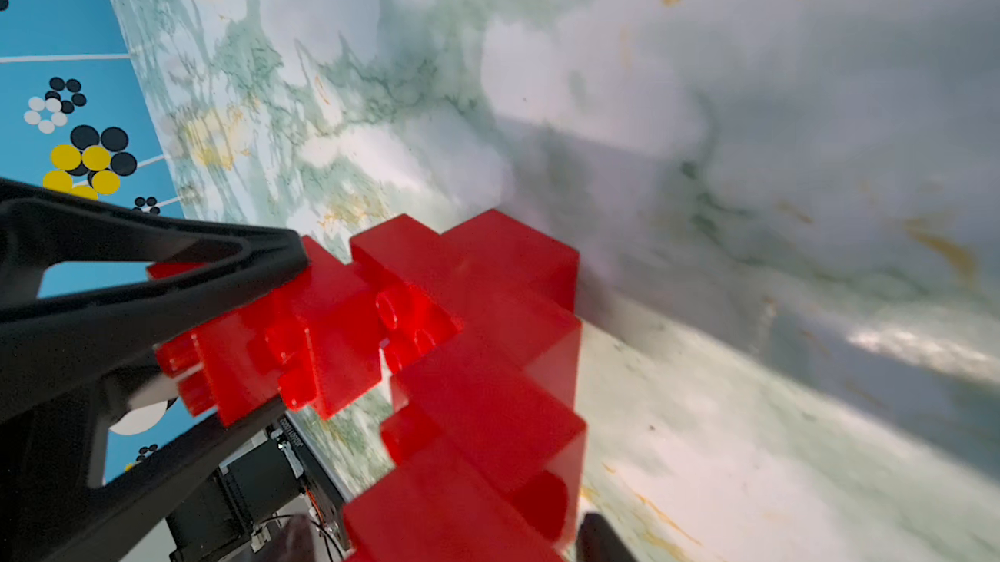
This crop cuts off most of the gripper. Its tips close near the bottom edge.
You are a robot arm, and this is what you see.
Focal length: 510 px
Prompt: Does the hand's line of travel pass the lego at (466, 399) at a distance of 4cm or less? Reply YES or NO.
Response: YES

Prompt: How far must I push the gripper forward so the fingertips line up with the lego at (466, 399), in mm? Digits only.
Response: 7

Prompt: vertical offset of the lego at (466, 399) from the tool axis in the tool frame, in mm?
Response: up 26

